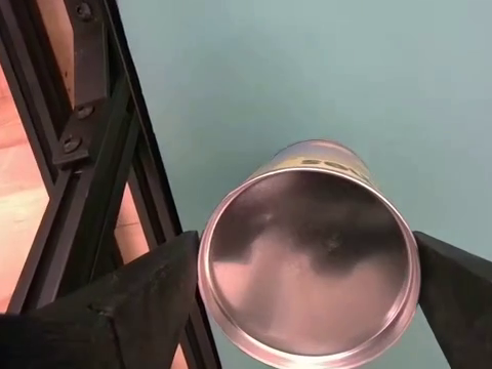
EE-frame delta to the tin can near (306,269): Right: 1 mm / down: 6 mm / back: 4 mm.
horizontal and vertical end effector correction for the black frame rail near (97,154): Left: 86 mm / up: 20 mm.
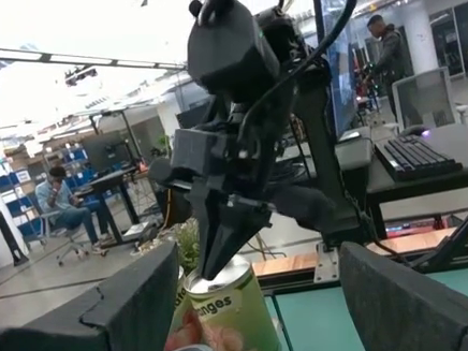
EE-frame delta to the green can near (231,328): Left: 8 mm / down: 155 mm / forward: 147 mm.
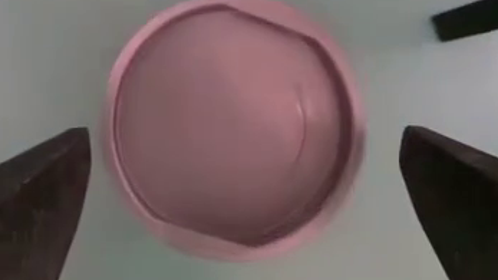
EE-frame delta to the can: Left: 5 mm / up: 4 mm / forward: 9 mm.
